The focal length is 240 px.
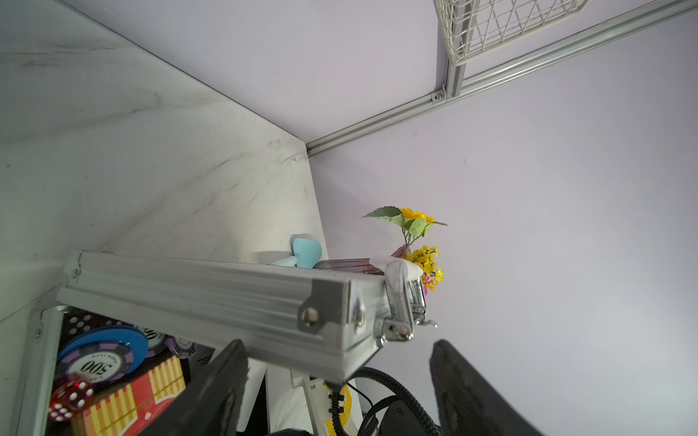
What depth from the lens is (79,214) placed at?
0.205 m

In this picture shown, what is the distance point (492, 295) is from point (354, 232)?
366 millimetres

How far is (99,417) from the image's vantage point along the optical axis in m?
0.170

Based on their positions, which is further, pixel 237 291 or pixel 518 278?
pixel 518 278

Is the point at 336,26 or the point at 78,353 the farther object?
the point at 336,26

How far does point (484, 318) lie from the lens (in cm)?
58.2

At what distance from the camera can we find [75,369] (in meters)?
0.171

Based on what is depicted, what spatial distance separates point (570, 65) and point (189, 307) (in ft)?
2.572

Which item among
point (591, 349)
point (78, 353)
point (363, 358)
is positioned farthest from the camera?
point (591, 349)

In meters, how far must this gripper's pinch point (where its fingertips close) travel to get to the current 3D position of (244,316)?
0.042

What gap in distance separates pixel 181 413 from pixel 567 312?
2.357 ft

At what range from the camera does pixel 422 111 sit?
0.621 meters

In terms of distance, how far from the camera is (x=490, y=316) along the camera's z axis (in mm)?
578

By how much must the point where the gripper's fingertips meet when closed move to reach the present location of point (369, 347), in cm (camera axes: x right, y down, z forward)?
(1.0, -0.2, 0.0)

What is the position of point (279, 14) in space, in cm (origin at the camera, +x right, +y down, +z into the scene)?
(-8.4, -24.3, 31.6)

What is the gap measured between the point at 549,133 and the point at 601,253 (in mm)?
260

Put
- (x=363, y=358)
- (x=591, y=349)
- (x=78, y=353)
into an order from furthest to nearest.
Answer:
(x=591, y=349) → (x=78, y=353) → (x=363, y=358)

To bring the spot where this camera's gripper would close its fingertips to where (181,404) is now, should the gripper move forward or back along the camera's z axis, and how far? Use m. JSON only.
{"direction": "back", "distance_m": 0.031}

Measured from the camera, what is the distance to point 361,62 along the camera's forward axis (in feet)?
1.448

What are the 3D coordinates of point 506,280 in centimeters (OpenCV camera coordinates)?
(37.7, 14.2, 56.9)

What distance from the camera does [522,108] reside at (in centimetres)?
56.1

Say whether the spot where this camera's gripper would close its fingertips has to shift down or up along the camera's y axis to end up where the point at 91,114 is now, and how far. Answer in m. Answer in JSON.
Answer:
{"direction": "up", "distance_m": 0.139}

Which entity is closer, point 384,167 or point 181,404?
point 181,404

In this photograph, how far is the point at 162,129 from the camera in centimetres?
29.1

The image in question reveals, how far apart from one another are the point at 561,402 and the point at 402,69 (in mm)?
746

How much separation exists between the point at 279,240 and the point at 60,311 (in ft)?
0.978

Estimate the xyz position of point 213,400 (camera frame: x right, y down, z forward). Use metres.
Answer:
(-0.038, 0.051, 0.071)
